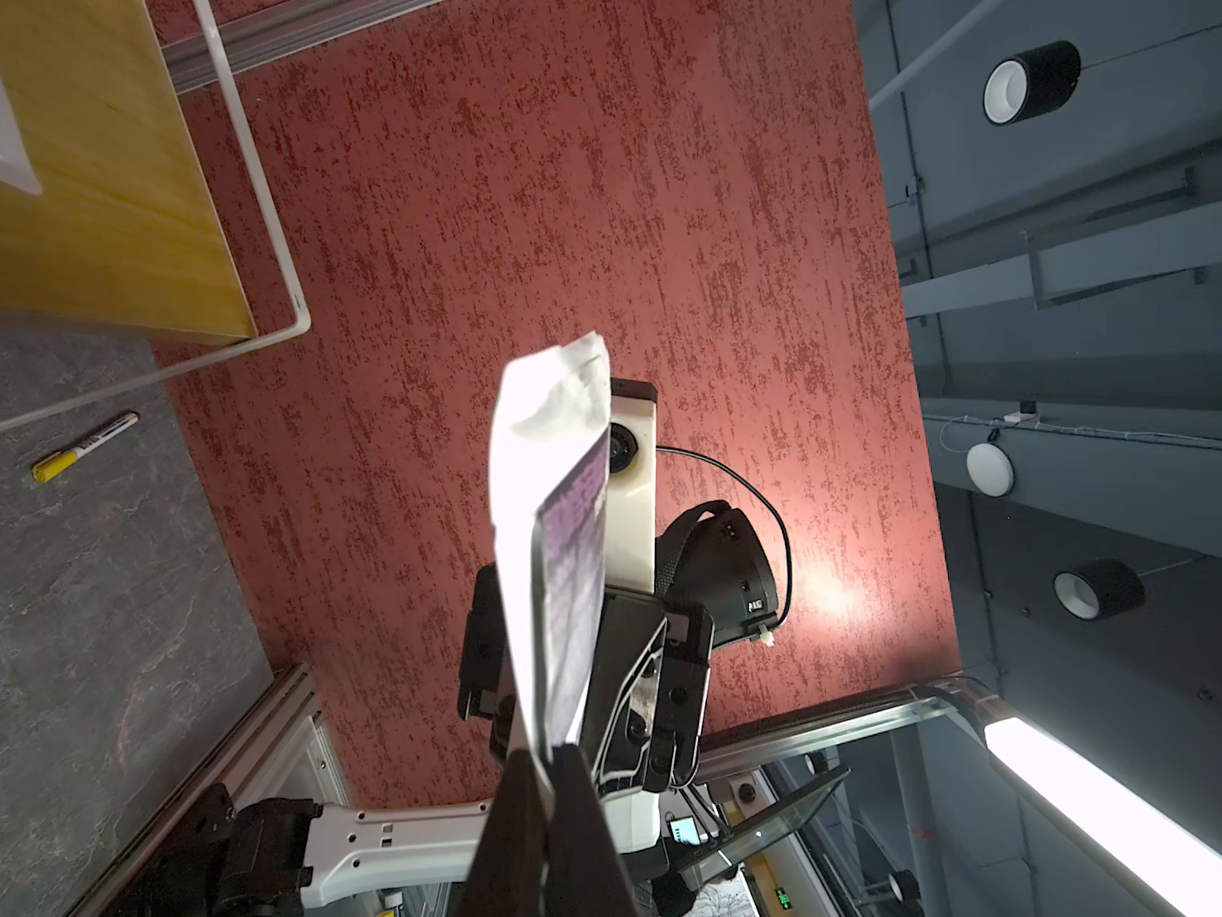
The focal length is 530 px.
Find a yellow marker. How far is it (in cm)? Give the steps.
Pixel: (64, 458)
Edge pixels: (34, 477), (138, 414)
Size in the image = sqrt((138 - 34)^2 + (477 - 414)^2) = 122 px
Physical size: about 12.4 cm
Distance = focal length * physical size / size in the image = 530 * 12.4 / 122 = 53.9 cm
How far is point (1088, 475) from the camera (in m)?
2.040
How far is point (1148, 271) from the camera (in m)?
1.742
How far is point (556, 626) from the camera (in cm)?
9.4
